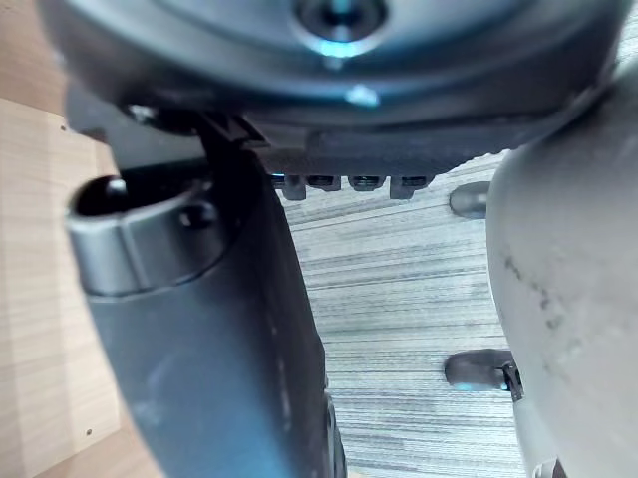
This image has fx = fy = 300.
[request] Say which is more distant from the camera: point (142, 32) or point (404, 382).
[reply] point (404, 382)
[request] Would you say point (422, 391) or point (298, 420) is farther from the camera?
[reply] point (422, 391)
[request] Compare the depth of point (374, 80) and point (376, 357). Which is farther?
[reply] point (376, 357)
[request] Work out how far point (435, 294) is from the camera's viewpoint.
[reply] 24.0 inches
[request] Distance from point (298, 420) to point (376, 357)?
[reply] 25.1 inches
